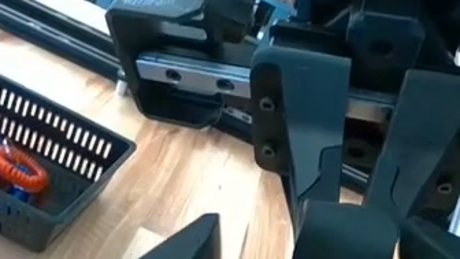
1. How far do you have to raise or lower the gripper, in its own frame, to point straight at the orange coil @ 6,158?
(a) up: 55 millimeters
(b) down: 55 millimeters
b
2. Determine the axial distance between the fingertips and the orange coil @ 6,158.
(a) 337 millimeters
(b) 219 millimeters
b
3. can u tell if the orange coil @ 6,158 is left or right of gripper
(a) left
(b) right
a
